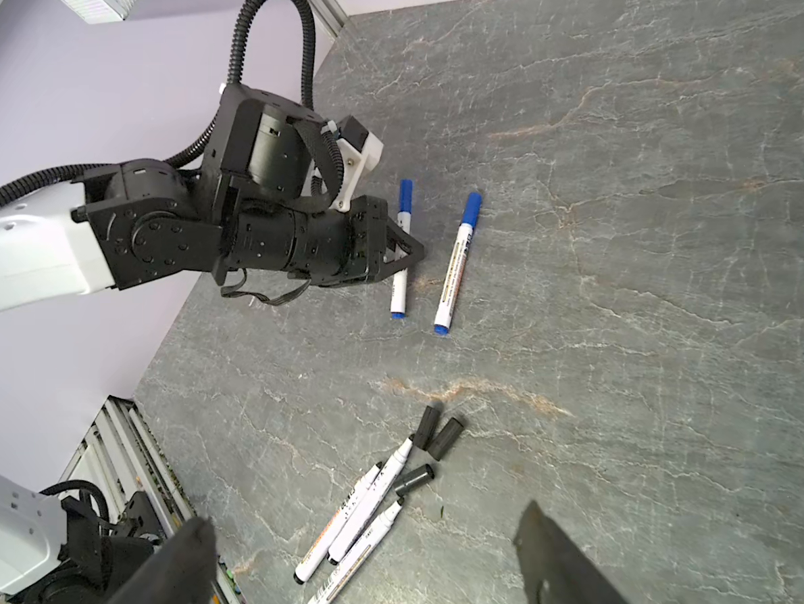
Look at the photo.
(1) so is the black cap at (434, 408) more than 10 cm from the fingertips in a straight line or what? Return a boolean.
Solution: true
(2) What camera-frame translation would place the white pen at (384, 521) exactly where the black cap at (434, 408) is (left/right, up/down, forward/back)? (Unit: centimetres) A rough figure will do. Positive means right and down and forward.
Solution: (+4, -8, +2)
